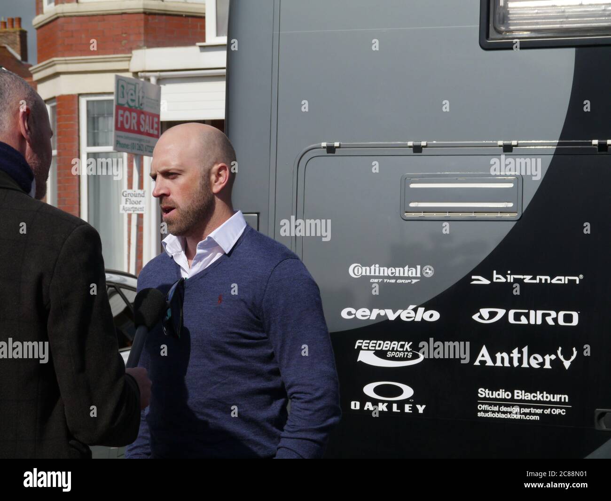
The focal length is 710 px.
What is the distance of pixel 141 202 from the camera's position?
10086mm

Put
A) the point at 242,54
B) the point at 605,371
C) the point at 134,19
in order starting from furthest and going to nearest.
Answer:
1. the point at 134,19
2. the point at 242,54
3. the point at 605,371

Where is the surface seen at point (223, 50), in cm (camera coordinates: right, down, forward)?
(-142, -345, 1221)

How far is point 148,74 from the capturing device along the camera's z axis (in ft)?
41.4

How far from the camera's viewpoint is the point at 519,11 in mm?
3156

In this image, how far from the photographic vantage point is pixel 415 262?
3066mm

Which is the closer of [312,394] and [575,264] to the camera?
[312,394]

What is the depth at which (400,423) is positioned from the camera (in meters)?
3.05

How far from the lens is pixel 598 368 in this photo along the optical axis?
286cm

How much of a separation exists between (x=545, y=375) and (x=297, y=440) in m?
1.25

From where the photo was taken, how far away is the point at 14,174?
185 cm

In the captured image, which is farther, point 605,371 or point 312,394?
point 605,371

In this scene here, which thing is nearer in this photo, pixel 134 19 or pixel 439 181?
pixel 439 181

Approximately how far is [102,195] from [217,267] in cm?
1210

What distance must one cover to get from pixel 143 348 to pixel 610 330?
6.02 feet

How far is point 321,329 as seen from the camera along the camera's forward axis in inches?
89.9

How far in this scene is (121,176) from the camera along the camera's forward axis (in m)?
13.4

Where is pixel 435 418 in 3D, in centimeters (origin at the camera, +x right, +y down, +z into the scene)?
(55, 72, 302)

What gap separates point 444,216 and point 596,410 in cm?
100

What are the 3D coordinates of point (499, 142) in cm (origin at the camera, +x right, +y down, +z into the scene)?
(83, -46, 303)

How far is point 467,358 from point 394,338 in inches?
12.4

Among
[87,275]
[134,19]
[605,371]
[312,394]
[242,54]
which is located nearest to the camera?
[87,275]

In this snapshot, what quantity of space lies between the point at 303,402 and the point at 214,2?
37.3 feet
